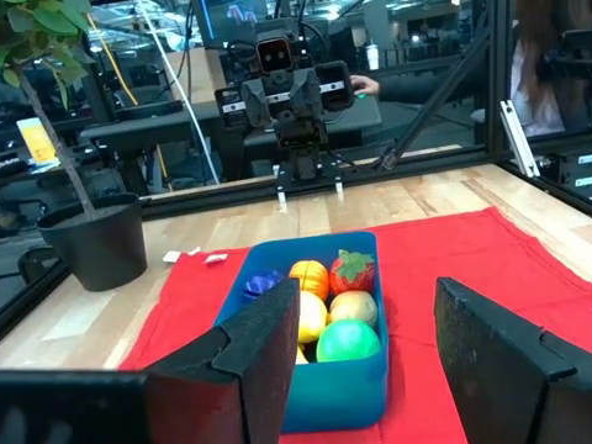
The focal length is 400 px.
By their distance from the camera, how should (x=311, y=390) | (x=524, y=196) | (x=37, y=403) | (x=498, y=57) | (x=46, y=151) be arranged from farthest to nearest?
1. (x=46, y=151)
2. (x=498, y=57)
3. (x=524, y=196)
4. (x=311, y=390)
5. (x=37, y=403)

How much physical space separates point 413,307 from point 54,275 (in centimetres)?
49.6

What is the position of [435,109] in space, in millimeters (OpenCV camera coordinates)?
(246, -198, 682)

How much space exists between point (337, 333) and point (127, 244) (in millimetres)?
348

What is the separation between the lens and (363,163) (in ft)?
2.529

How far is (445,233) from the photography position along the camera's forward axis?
49.9 cm

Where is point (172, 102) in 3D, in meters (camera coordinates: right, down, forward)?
(-0.332, -0.322, 1.117)

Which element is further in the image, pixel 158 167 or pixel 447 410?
pixel 158 167

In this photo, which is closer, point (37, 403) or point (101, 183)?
point (37, 403)

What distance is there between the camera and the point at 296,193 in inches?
29.81

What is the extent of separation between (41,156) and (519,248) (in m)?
2.264

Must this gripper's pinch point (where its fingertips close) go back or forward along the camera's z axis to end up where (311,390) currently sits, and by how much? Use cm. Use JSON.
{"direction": "forward", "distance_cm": 14.0}

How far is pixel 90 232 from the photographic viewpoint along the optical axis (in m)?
0.495

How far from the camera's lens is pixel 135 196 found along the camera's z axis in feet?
1.874

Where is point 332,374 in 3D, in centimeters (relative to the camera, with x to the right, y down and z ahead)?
(2.2, 9.3, 24.0)

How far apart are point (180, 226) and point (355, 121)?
0.543 metres

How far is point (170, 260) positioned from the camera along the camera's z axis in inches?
22.63

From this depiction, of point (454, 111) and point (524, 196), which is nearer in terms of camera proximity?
point (524, 196)

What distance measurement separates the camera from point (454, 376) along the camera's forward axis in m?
0.087

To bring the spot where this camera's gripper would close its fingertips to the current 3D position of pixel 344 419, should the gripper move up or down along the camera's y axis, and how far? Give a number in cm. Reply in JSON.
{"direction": "down", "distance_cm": 11.0}

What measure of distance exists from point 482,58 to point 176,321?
0.654 metres

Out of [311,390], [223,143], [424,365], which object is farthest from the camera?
[223,143]

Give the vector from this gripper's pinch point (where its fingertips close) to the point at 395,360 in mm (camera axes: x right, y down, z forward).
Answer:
(59, 90, 203)

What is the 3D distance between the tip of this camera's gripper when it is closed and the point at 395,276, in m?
0.335

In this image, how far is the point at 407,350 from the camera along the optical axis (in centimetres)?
31.8

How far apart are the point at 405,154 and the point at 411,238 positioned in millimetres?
347

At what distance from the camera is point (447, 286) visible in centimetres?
9.4
